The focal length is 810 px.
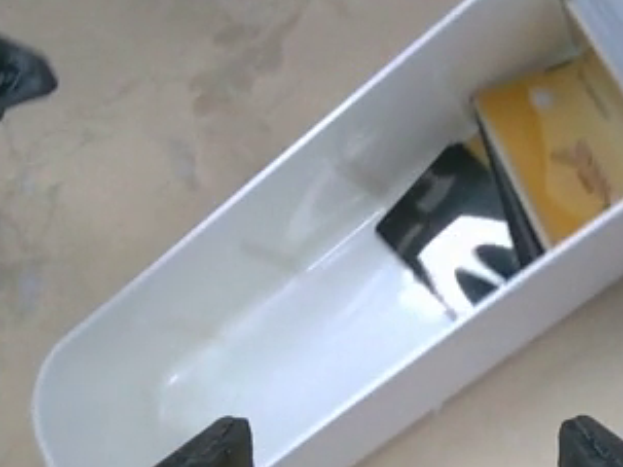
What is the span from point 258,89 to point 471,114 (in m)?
0.129

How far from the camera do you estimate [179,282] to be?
353 mm

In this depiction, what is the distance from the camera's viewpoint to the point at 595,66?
0.342 m

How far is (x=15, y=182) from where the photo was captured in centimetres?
51.0

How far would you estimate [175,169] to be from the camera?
0.454 meters

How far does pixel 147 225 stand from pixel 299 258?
109mm

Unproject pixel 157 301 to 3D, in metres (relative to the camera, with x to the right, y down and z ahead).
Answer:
(-0.066, 0.030, 0.357)

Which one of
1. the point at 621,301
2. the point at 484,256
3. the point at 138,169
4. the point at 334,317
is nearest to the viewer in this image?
the point at 621,301

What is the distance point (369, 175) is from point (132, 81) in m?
0.187

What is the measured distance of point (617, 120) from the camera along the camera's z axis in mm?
333

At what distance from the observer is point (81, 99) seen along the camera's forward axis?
1.640ft

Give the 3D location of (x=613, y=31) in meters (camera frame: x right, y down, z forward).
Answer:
(0.111, -0.074, 0.296)

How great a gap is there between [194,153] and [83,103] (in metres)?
0.089

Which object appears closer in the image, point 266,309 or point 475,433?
point 475,433

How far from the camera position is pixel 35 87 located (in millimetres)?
301

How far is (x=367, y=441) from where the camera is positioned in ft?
1.089

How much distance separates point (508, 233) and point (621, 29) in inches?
3.54

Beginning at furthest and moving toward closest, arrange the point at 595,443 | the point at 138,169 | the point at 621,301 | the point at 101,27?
the point at 101,27 > the point at 138,169 > the point at 621,301 > the point at 595,443

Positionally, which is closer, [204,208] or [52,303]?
[204,208]

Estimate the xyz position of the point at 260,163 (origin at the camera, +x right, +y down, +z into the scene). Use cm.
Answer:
(-2.5, -3.4, 42.9)

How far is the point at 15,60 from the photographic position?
298 mm

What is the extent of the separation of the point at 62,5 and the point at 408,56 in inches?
11.56

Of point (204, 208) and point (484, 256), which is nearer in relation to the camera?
point (484, 256)
